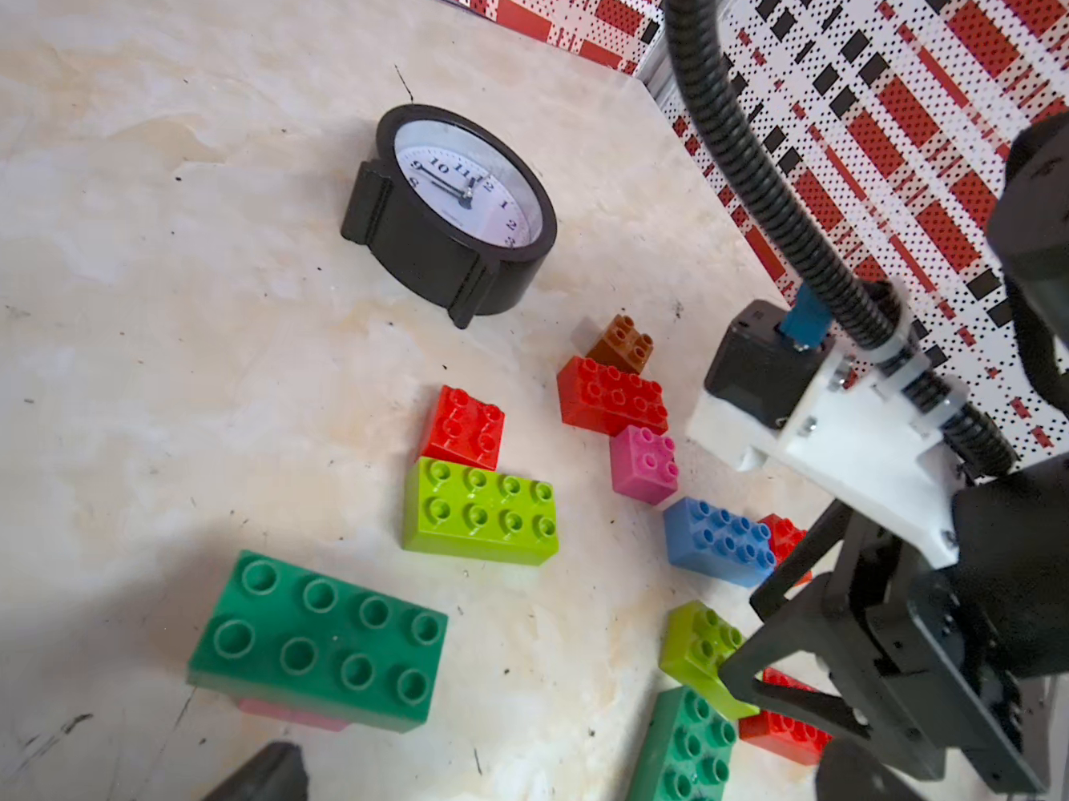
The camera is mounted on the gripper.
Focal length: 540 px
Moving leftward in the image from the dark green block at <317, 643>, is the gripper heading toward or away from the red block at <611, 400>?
away from

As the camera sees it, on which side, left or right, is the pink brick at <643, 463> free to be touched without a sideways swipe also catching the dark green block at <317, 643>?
right

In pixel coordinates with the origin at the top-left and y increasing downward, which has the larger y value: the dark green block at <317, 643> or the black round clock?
the dark green block

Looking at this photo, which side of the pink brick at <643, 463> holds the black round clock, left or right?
left

